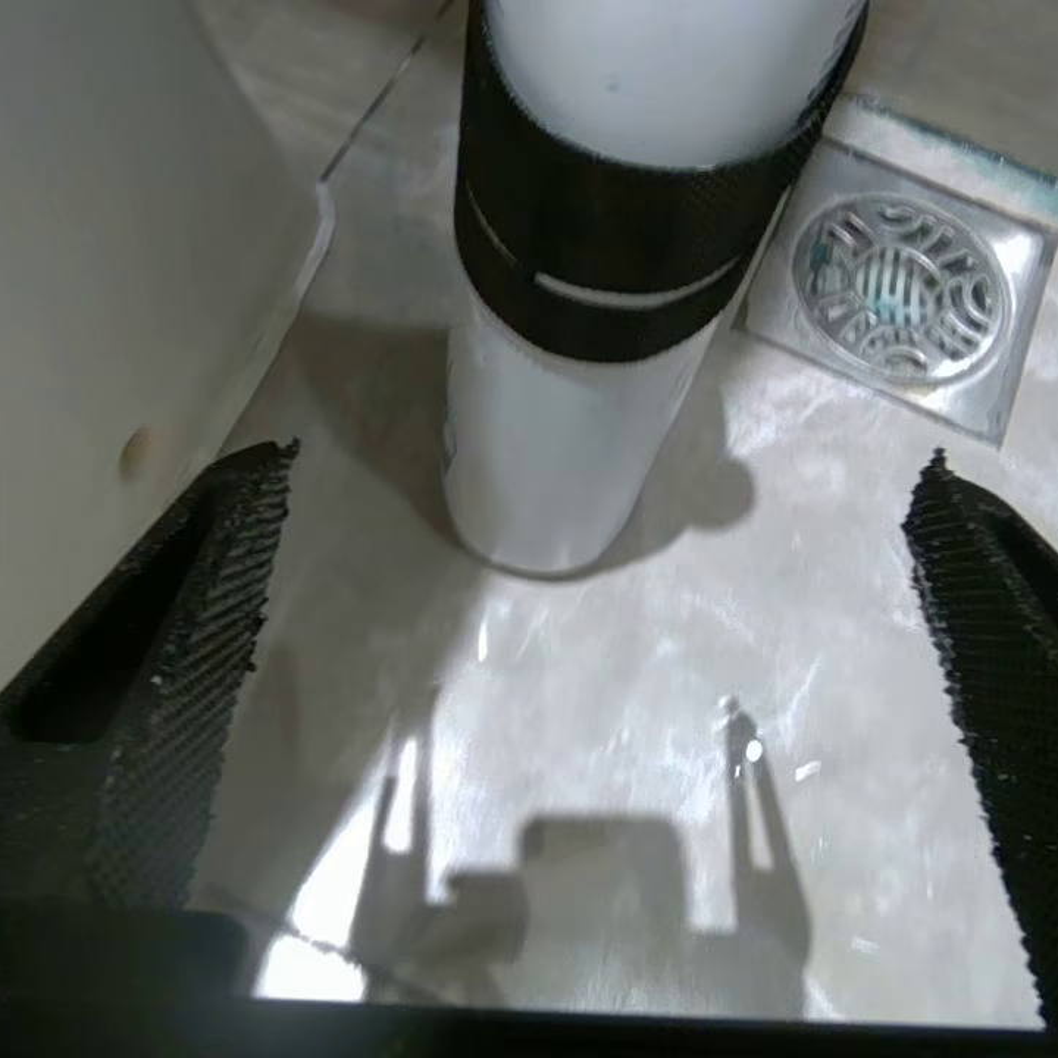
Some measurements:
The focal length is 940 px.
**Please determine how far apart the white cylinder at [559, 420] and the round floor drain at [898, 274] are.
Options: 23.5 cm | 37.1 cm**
23.5 cm

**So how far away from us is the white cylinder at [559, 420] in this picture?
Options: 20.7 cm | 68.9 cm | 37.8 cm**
20.7 cm

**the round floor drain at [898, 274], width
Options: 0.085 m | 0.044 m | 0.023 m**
0.085 m

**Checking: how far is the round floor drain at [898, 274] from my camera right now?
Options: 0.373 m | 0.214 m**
0.373 m

